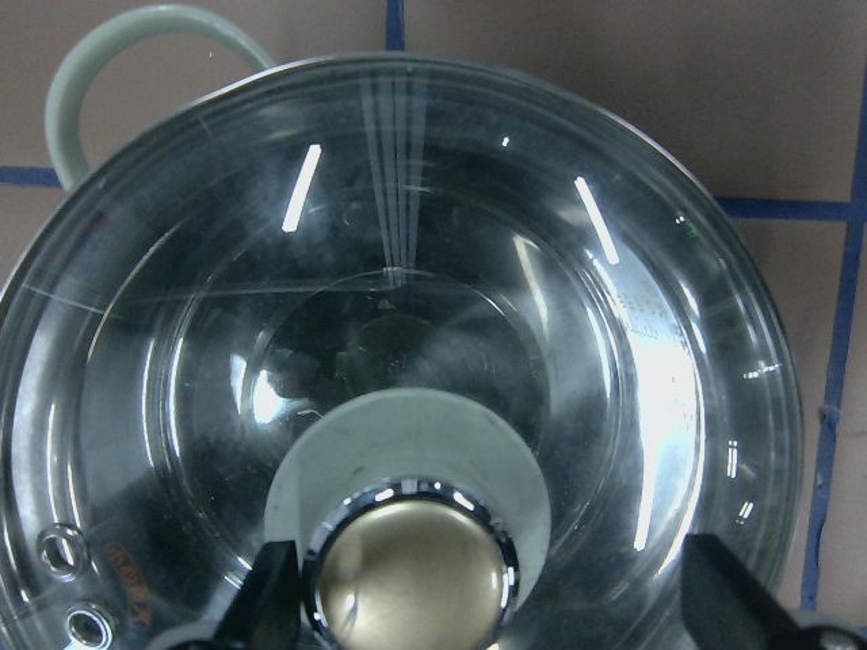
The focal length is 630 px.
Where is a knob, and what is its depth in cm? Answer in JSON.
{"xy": [413, 576], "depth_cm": 12.7}
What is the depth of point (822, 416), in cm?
33.4
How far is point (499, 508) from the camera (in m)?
0.135
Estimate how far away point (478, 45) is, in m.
0.296
